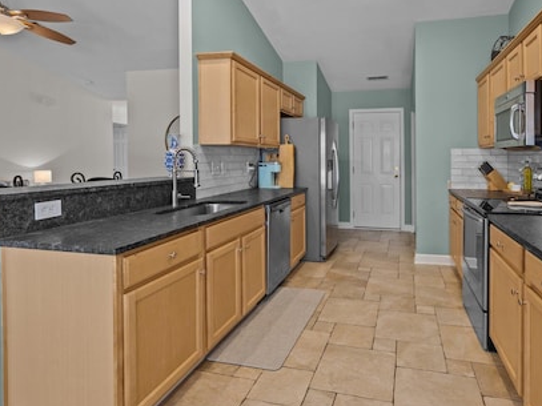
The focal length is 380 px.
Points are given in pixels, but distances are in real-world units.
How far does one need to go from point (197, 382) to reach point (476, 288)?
1916mm

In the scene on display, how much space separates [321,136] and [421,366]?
3.00 metres

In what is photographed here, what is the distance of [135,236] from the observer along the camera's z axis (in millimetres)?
1788

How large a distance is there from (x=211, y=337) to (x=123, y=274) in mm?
932

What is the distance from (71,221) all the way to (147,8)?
3.72m

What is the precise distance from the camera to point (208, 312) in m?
2.31

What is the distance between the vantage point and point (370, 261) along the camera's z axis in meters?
4.58

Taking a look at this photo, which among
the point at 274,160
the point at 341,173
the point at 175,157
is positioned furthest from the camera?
the point at 341,173

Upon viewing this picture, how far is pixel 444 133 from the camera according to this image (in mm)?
4296

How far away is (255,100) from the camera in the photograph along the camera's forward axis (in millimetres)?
3885

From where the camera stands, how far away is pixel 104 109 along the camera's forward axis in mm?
8787

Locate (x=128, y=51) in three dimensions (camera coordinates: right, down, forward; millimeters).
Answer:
(-2061, -2261, 6011)

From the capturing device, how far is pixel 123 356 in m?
1.63

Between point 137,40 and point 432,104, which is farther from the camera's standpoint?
point 137,40

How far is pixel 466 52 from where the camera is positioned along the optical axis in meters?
4.16

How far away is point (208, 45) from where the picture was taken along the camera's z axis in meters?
3.67

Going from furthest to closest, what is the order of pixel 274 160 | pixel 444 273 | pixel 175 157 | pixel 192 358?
pixel 274 160
pixel 444 273
pixel 175 157
pixel 192 358

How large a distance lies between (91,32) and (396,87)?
15.6 feet

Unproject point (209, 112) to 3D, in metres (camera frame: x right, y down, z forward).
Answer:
(-0.51, -0.80, 3.46)

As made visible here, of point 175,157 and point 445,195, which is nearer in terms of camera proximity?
point 175,157

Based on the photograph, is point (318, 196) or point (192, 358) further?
point (318, 196)

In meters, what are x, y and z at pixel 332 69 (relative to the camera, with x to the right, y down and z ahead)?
(1.01, -2.12, 5.93)

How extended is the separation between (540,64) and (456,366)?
6.46 feet
